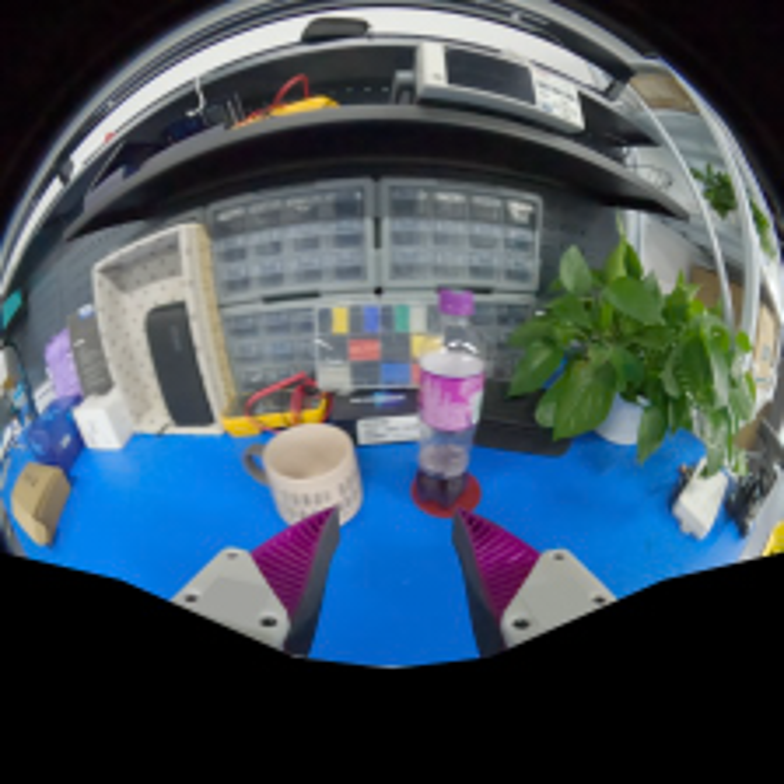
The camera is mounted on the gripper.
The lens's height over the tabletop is 289 mm.
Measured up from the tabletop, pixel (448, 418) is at 136 mm.
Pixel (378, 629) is 0 mm above the tabletop.
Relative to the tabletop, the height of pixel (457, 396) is 158 mm.
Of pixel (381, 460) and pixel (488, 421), pixel (488, 421) is higher.
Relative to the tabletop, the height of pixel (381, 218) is 313 mm.
